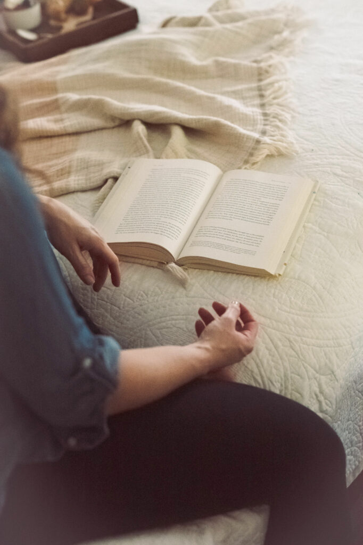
Query: what depth is the book page @ [249, 220] at
(in cm) A rough figure will do. Reply in plain English.
Result: The camera's distance to the book page @ [249, 220] comes out to 111 cm.
Query: Judging from the image, how far is the book page @ [249, 220] from the open book @ [205, 216]? (in cm) A rough figure will do. Reply in plain English.
Result: Taking depth into account, the book page @ [249, 220] and the open book @ [205, 216] are 6 cm apart.
Query: Based on this photo, what's the distance between pixel [298, 457] and pixel [298, 163]? (in cm) A rough figure will do. Reply in plain English.
Result: From pixel [298, 457] to pixel [298, 163] it is 50 cm.
Query: Distance of the open book from the lens? (in cm) A rough figure will do. Reply in plain English.
Result: The open book has a depth from the camera of 113 cm.
Query: I need to know which is nearer the camera, pixel [298, 163] or pixel [298, 457]. Reply in plain English.
Result: Between pixel [298, 163] and pixel [298, 457], the lens is nearest to pixel [298, 457].
Query: Please tell me the depth of pixel [123, 298] as seen from the camera. (in cm) A rough figure will do. Reply in plain English.
Result: In camera coordinates, pixel [123, 298] has a depth of 109 cm.
Query: For the log: distance between pixel [123, 298] and pixel [22, 243]? (in cm) A rough figure will do. Reply in plain English.
Result: distance from pixel [123, 298] to pixel [22, 243] is roughly 37 cm
